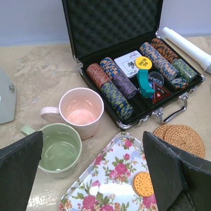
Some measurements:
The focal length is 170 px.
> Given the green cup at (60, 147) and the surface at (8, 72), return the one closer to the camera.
The green cup at (60, 147) is closer.
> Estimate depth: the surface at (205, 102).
About 19.4 inches from the camera.
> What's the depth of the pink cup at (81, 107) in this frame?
Close to 16.1 inches.
